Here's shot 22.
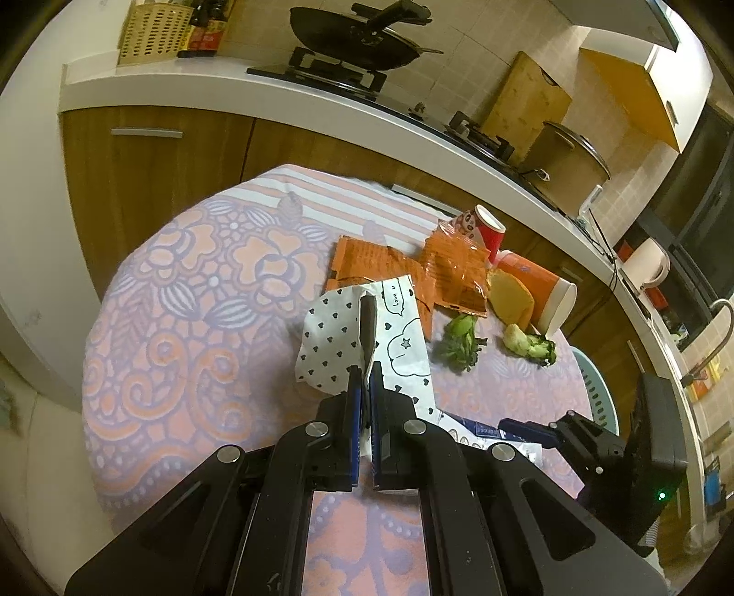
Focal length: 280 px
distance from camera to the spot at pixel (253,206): 25 centimeters
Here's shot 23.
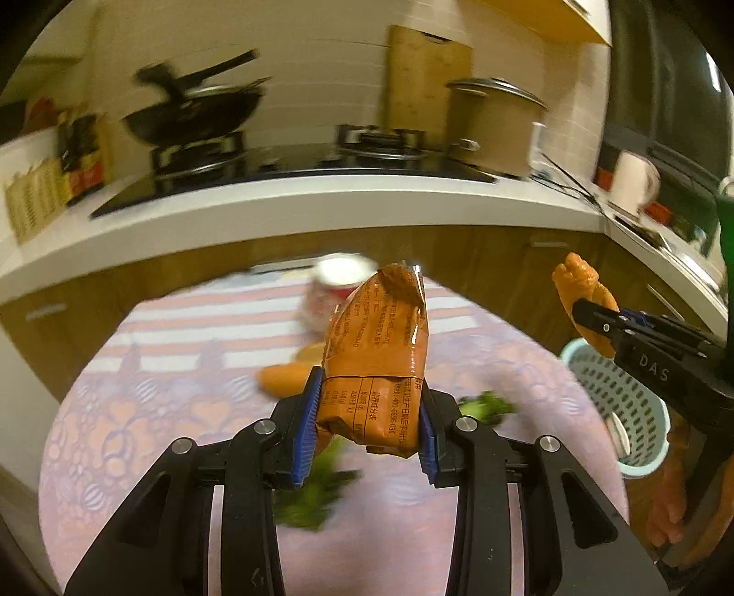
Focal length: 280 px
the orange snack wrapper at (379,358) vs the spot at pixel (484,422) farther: the spot at pixel (484,422)
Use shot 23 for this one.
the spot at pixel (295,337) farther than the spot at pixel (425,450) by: 20 centimeters
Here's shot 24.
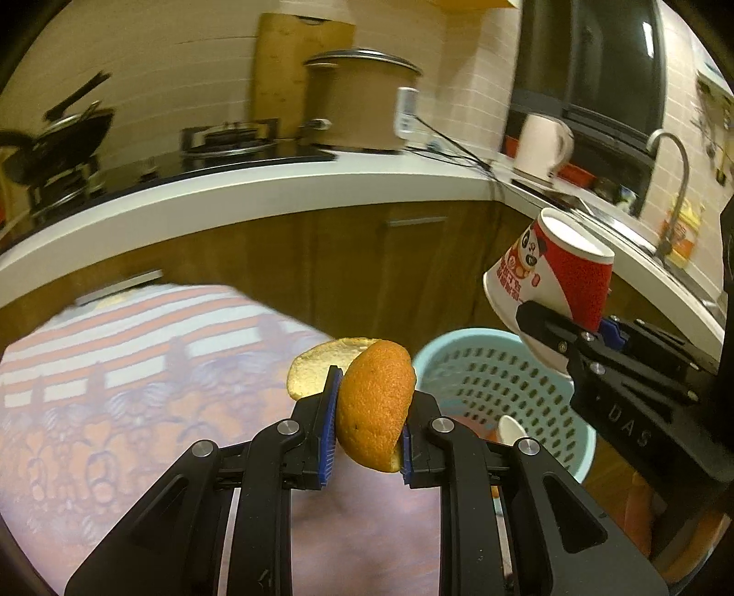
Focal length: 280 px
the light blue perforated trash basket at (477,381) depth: 43 centimeters
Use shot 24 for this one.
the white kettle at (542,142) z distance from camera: 67 centimeters
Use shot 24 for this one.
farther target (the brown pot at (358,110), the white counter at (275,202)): the brown pot
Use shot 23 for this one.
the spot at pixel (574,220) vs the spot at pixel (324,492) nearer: the spot at pixel (324,492)
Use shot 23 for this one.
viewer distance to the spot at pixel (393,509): 16 centimeters
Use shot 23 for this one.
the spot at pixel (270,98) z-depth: 63 centimeters
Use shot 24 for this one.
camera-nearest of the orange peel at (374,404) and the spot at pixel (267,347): the orange peel at (374,404)
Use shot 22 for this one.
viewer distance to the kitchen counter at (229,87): 25 centimeters
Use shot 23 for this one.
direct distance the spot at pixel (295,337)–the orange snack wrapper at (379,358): 19 centimeters
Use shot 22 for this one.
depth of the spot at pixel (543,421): 25 centimeters
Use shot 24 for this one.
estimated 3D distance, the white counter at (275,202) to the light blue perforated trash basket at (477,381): 41 centimeters
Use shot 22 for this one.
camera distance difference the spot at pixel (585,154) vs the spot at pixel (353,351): 37 centimeters
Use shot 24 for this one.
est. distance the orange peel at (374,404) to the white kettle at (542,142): 98 centimeters
